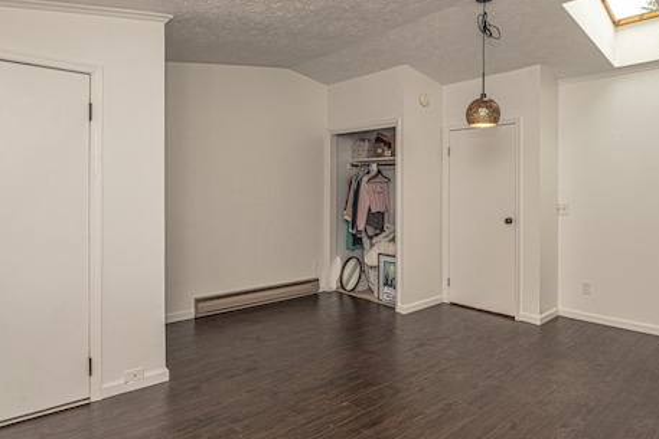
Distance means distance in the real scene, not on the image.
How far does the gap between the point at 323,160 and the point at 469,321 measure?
2628 millimetres

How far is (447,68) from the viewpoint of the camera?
4.41 metres

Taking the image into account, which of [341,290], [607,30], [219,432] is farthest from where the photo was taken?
[341,290]

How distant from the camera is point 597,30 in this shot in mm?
3594

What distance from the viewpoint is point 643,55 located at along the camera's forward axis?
3.76m

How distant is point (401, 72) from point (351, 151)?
60.7 inches

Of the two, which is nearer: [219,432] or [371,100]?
[219,432]

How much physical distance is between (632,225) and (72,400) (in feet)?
15.9

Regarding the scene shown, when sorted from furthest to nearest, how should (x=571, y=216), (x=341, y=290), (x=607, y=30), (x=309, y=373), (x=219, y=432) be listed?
(x=341, y=290) > (x=571, y=216) > (x=607, y=30) > (x=309, y=373) > (x=219, y=432)

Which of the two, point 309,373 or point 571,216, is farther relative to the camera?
point 571,216

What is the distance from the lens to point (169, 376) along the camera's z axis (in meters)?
3.11

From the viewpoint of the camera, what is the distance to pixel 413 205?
4.63 meters

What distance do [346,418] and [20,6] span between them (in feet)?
10.1

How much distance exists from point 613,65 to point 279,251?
397cm

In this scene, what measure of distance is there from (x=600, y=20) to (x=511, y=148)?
4.43ft

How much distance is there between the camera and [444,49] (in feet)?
13.1

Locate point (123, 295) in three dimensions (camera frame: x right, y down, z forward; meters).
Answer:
(-1.38, 0.51, 2.88)

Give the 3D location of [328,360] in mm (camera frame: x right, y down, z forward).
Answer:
(-11, 1117, 3401)

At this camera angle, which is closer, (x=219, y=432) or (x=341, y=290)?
(x=219, y=432)

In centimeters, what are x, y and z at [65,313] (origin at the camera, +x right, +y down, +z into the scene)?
(-165, 58, 269)

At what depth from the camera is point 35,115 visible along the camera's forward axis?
8.30 ft

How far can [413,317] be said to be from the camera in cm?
450

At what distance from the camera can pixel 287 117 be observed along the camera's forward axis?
512 centimetres
